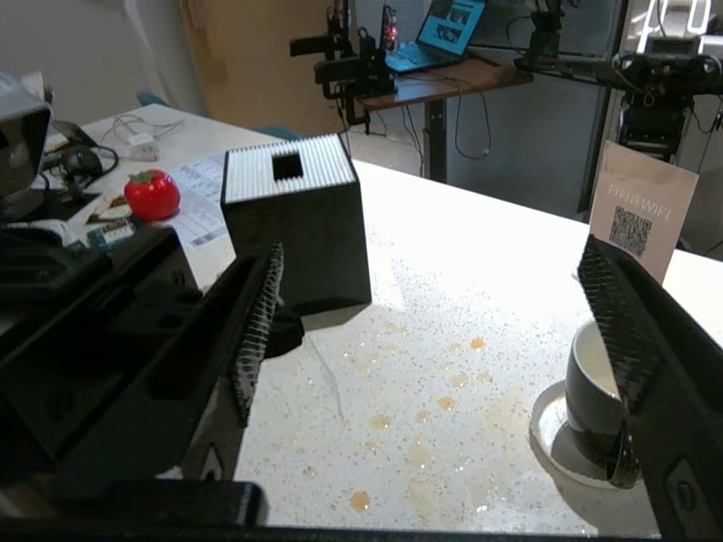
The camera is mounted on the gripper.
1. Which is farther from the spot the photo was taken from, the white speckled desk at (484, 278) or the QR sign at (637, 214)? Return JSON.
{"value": "white speckled desk"}
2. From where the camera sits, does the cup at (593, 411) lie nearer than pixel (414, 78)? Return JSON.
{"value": true}
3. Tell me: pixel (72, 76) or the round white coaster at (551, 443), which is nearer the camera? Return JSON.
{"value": "round white coaster at (551, 443)"}
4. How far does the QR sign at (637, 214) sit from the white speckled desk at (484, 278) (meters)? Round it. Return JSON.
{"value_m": 0.2}
